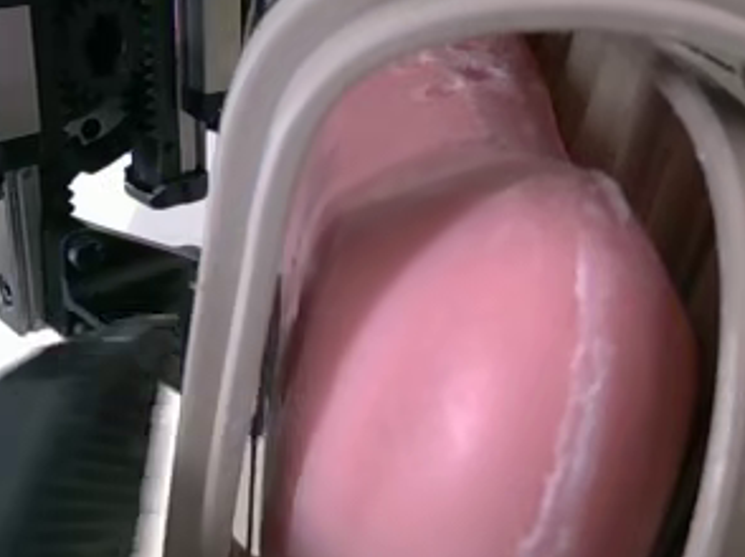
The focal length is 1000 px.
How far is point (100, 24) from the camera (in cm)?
15.4
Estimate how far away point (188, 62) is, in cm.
15.9
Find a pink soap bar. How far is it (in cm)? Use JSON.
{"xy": [490, 350], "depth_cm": 6.0}
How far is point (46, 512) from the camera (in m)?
0.064
